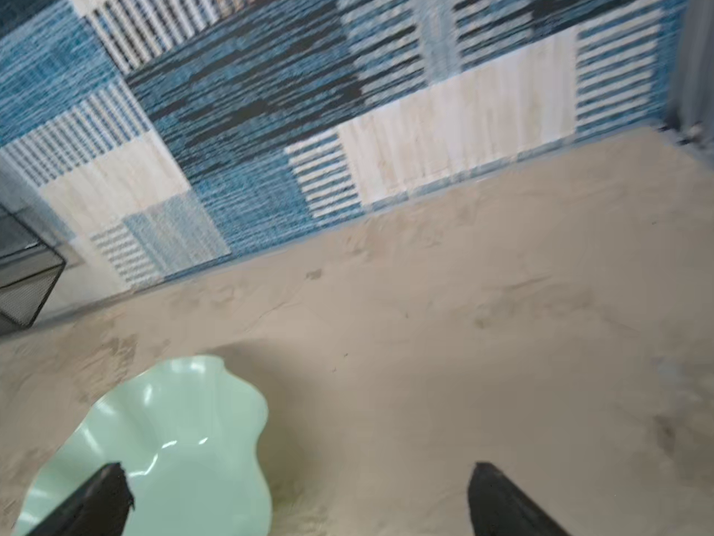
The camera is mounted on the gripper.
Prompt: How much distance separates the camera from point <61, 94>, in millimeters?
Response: roughly 402 mm

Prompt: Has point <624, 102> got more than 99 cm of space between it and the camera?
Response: no

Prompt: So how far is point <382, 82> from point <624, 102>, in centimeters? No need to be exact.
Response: roughly 27 cm

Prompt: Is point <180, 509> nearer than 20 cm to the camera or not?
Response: no

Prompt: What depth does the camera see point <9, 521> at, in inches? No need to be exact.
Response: roughly 13 in

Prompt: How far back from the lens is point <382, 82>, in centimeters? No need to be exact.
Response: roughly 43 cm

